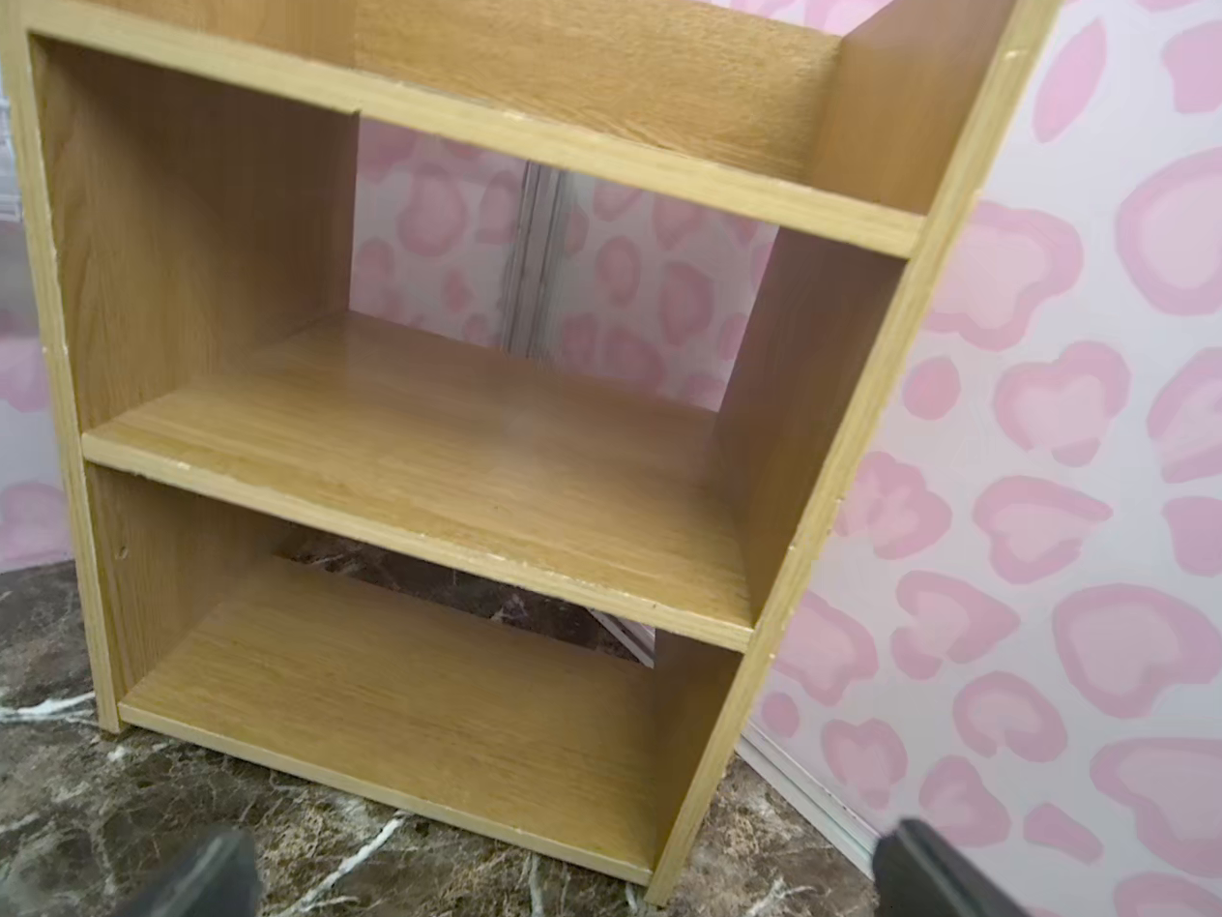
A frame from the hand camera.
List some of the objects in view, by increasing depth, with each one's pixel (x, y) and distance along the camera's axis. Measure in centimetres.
- wooden shelf: [487, 462]; 34.5 cm
- wooden shelf: [530, 740]; 39.5 cm

